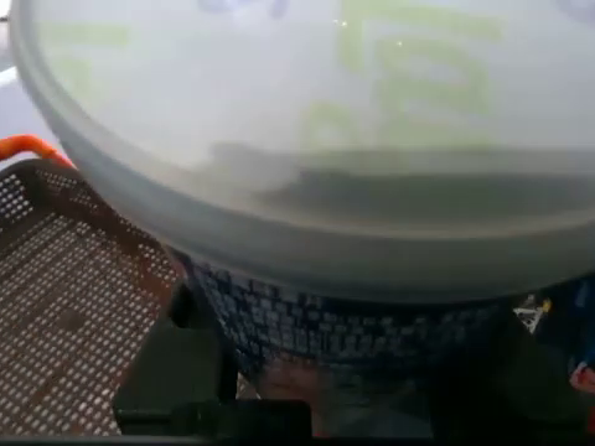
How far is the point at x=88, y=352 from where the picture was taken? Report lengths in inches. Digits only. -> 18.4
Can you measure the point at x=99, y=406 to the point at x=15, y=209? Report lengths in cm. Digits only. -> 35.7
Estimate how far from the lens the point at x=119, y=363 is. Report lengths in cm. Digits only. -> 45.5
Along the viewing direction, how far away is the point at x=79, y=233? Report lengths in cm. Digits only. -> 58.9
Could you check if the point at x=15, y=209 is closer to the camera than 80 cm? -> Yes.
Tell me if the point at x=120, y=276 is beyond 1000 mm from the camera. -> No.
